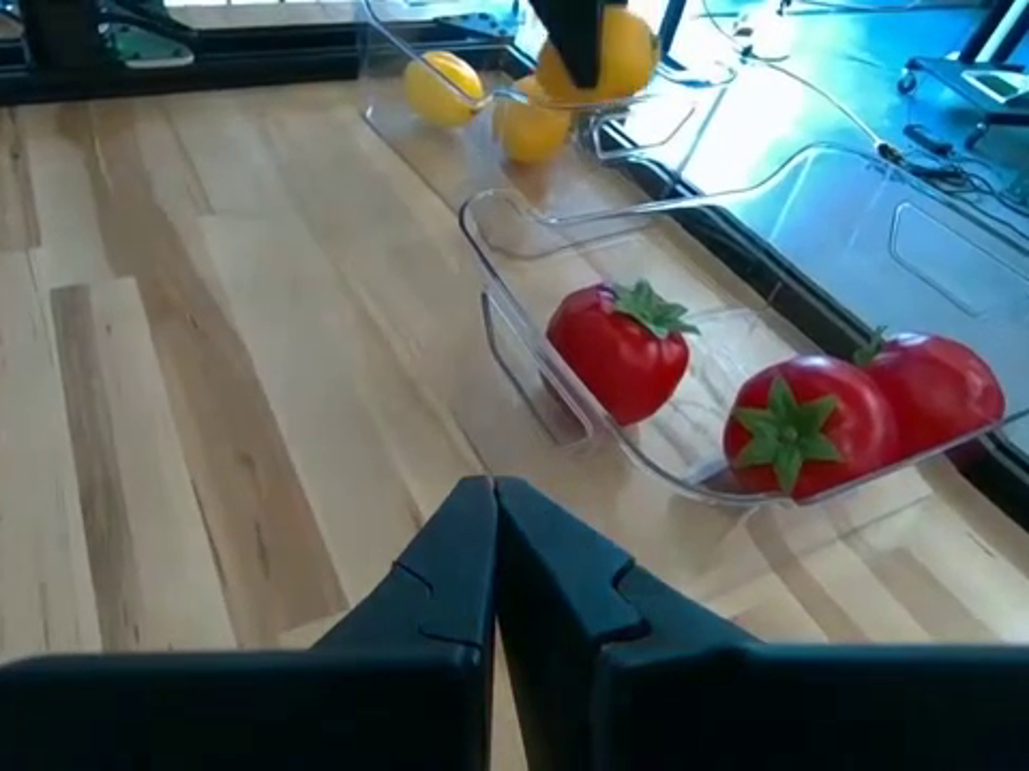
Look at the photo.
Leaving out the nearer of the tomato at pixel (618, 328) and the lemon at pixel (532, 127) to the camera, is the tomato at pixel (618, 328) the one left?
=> no
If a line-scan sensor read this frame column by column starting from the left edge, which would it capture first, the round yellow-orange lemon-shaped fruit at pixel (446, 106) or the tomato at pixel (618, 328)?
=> the round yellow-orange lemon-shaped fruit
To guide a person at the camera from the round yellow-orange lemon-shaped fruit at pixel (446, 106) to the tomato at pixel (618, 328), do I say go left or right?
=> right
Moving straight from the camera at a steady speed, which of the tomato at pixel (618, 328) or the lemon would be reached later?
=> the lemon
